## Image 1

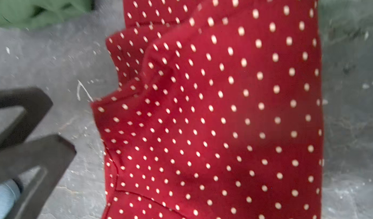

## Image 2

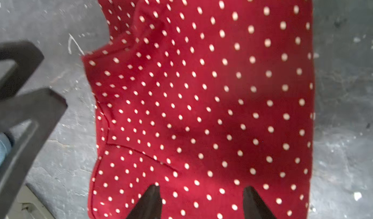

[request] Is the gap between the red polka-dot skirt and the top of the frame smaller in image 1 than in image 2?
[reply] No.
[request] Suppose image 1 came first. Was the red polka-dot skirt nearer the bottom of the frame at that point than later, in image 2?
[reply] Yes.
